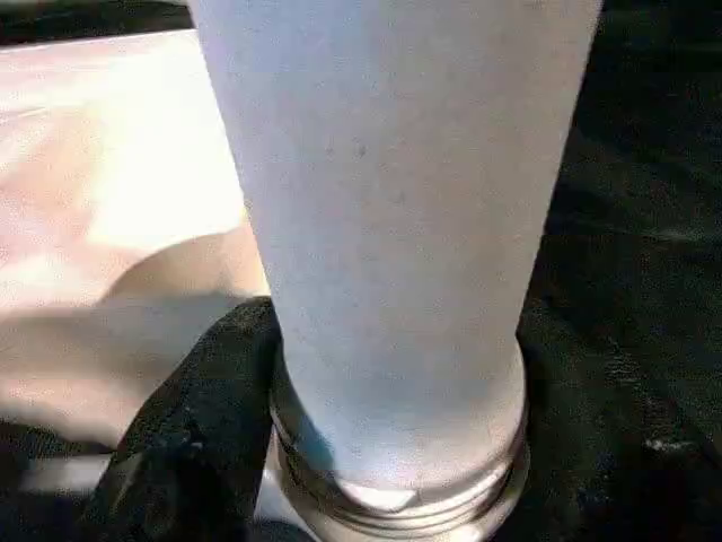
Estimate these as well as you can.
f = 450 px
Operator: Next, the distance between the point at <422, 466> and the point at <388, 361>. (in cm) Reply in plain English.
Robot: Best guess: 2.4 cm.
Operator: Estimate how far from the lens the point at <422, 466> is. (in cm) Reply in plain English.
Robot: Approximately 7.4 cm.
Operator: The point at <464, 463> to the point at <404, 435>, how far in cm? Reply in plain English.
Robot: roughly 1.3 cm
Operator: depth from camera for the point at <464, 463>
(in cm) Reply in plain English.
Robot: It's roughly 7.5 cm from the lens.
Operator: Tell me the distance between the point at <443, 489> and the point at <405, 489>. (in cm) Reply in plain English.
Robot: Roughly 0.7 cm in a straight line.
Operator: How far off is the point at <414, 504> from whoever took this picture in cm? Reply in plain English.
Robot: It's about 7.7 cm away.
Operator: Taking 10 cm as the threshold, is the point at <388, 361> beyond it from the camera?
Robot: No.
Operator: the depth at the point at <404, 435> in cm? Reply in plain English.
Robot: I'd estimate 7.1 cm.
